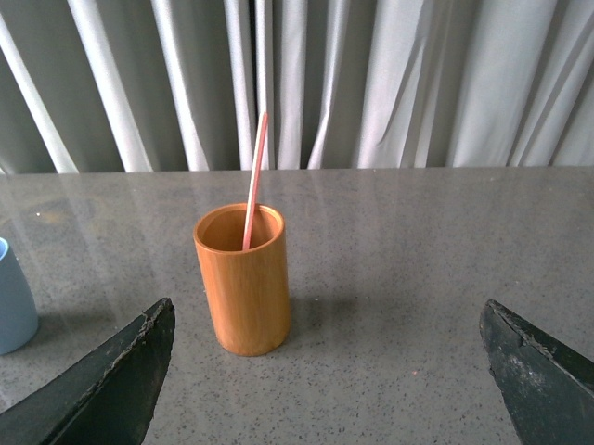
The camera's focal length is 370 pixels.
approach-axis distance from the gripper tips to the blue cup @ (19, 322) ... 19 cm
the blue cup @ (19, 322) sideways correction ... 29 cm to the left
